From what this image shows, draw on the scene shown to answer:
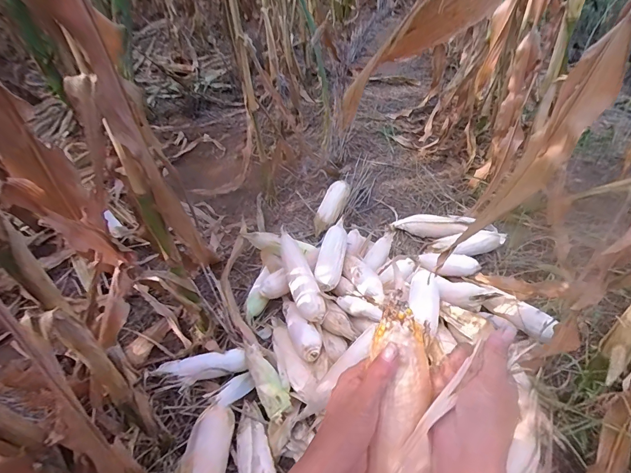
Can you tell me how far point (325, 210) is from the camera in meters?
1.119

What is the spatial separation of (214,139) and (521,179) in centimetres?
131.8

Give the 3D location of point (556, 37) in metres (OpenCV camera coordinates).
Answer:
(0.559, -0.460, 0.782)

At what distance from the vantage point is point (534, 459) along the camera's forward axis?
0.549 m

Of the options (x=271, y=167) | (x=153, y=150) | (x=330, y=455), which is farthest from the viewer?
(x=271, y=167)

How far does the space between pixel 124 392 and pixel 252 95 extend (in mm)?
846

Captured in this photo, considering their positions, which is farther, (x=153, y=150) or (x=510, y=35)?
(x=510, y=35)

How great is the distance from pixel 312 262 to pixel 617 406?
2.164 feet

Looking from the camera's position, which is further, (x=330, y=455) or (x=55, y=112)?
(x=55, y=112)

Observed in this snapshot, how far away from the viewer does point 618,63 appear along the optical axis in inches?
16.01

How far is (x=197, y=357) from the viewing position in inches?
32.52

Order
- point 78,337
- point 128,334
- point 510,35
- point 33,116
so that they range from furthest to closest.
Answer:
point 33,116
point 510,35
point 128,334
point 78,337

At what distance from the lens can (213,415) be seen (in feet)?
2.346

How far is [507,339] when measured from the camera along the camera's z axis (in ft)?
1.038

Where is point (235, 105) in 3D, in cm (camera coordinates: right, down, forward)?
(-40.8, -68.6, 194.1)

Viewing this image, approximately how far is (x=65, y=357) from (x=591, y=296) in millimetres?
1037

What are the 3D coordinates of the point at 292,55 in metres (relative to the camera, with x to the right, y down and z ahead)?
(-0.093, -0.779, 1.574)

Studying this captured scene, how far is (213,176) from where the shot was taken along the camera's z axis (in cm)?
148.2

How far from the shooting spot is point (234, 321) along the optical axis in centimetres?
86.3

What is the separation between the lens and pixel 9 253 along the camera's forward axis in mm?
384

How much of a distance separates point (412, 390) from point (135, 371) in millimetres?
702

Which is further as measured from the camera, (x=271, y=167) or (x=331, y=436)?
(x=271, y=167)

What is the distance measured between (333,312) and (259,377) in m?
0.207
